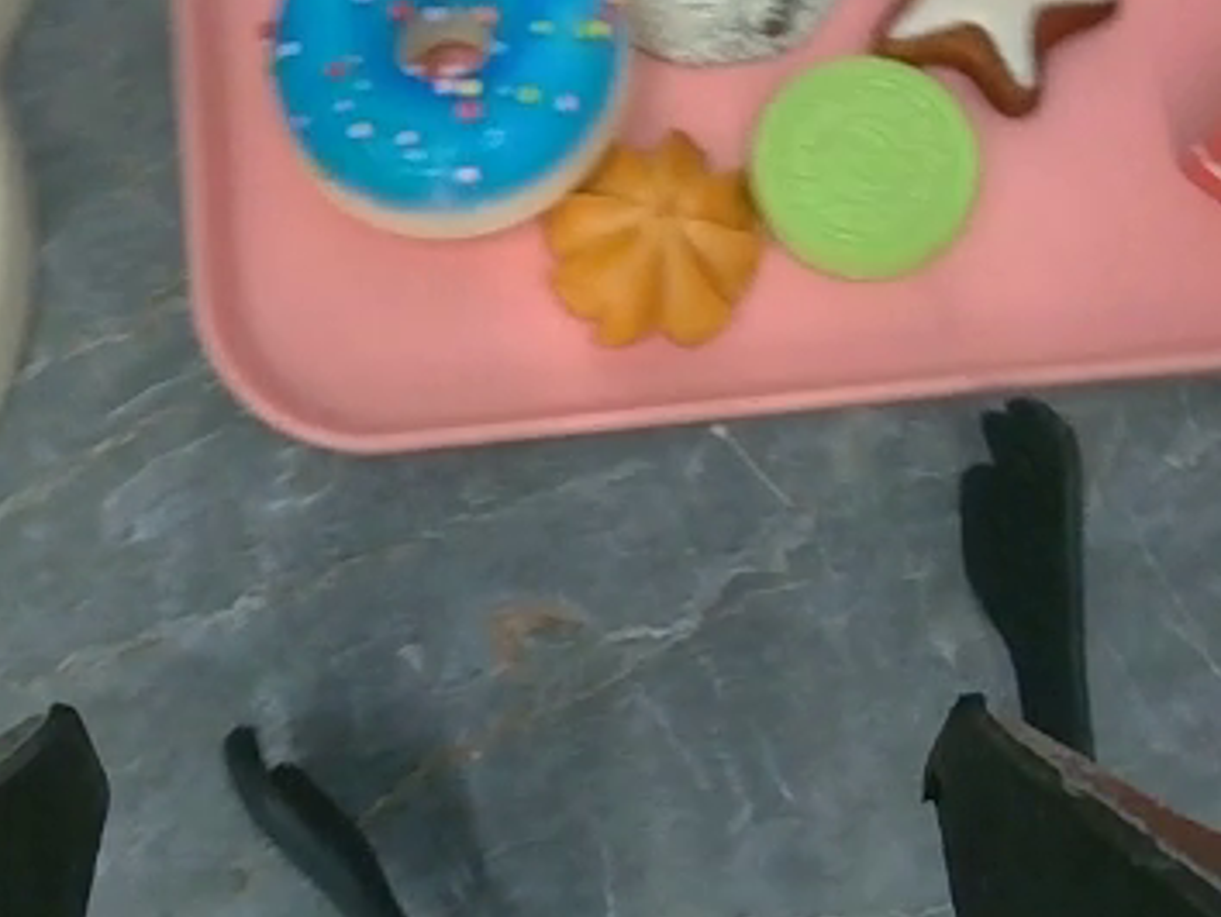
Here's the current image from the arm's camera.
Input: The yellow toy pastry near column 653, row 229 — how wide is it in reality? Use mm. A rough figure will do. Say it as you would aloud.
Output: forty millimetres
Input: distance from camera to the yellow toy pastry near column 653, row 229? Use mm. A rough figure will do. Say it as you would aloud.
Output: two hundred eighty millimetres
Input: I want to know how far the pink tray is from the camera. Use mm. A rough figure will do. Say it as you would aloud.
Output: two hundred ninety millimetres
